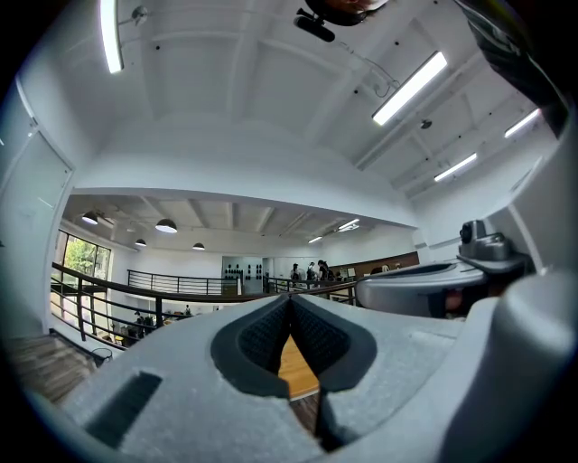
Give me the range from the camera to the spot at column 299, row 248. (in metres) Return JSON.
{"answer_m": 7.744}
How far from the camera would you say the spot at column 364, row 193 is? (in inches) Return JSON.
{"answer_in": 107.9}
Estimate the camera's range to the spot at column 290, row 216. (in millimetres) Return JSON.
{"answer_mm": 6069}
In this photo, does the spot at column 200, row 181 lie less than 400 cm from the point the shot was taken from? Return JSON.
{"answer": true}
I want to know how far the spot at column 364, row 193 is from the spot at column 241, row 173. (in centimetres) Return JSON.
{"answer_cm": 253.9}
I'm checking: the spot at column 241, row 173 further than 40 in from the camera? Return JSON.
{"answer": true}
